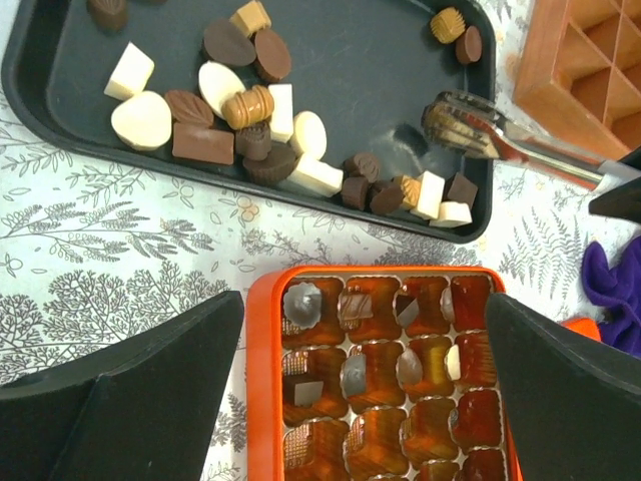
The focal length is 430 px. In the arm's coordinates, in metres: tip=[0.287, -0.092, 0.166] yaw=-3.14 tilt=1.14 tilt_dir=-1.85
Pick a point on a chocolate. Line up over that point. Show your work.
Chocolate: at (245, 105)
Where the gripper would land: (266, 309)
Gap right in the picture ≈ -0.015 m
Gap up in the picture ≈ 0.126 m
Picture right, in the arm's axes = (cos(yaw), sin(yaw)) = (cos(-3.14), sin(-3.14)) = (-1.000, -0.002)
Picture up, in the arm's axes = (-sin(yaw), cos(yaw)) = (0.002, -1.000)
Move = gap right · picture right + gap up · picture up = -0.015 · (-1.000, -0.002) + 0.126 · (0.002, -1.000) = (0.015, -0.126) m
Goal = tip + move = (0.287, -0.092) + (0.015, -0.126) = (0.302, -0.218) m
Length of the move = √(0.015² + (-0.126)²) = 0.127 m
Lined up before moving (within 0.02 m)? 0.127 ≥ 0.02, so no
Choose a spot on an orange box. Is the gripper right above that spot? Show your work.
Orange box: at (258, 381)
Where the gripper would land: (266, 309)
Gap right in the picture ≈ 0.004 m
Gap up in the picture ≈ -0.041 m
Picture right, in the arm's axes = (cos(yaw), sin(yaw)) = (cos(-3.14), sin(-3.14)) = (-1.000, -0.002)
Picture up, in the arm's axes = (-sin(yaw), cos(yaw)) = (0.002, -1.000)
Move = gap right · picture right + gap up · picture up = 0.004 · (-1.000, -0.002) + (-0.041) · (0.002, -1.000) = (-0.004, 0.041) m
Goal = tip + move = (0.287, -0.092) + (-0.004, 0.041) = (0.283, -0.051) m
Length of the move = √((-0.004)² + 0.041²) = 0.041 m
Lined up (within 0.02 m)? 0.041 ≥ 0.02, so no
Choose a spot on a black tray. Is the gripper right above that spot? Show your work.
Black tray: at (365, 90)
Where the gripper would land: (266, 309)
Gap right in the picture ≈ 0.088 m
Gap up in the picture ≈ 0.182 m
Picture right, in the arm's axes = (cos(yaw), sin(yaw)) = (cos(-3.14), sin(-3.14)) = (-1.000, -0.002)
Picture up, in the arm's axes = (-sin(yaw), cos(yaw)) = (0.002, -1.000)
Move = gap right · picture right + gap up · picture up = 0.088 · (-1.000, -0.002) + 0.182 · (0.002, -1.000) = (-0.088, -0.182) m
Goal = tip + move = (0.287, -0.092) + (-0.088, -0.182) = (0.199, -0.274) m
Length of the move = √((-0.088)² + (-0.182)²) = 0.202 m
Lined up (within 0.02 m)? 0.202 ≥ 0.02, so no
